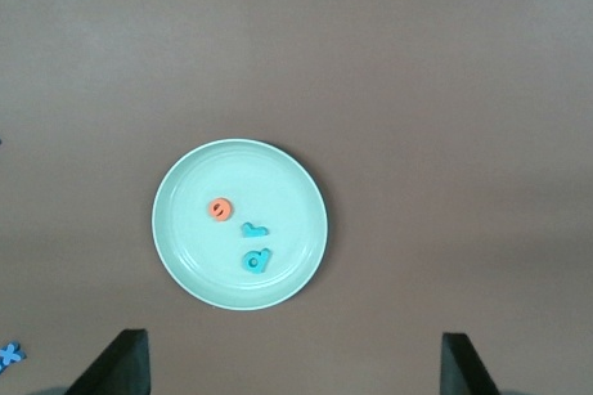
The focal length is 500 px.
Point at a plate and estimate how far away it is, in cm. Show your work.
Pixel: (245, 257)
Opposite edges: (152, 224), (327, 224)
Size in pixels = 327 − 152 = 175 px
Real size ≈ 19.9 cm
Distance from the camera = focal length × real size / size in pixels = 500 × 19.9 / 175 = 56.9 cm
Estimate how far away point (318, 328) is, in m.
0.600
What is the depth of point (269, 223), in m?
0.577
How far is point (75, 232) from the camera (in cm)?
59.3
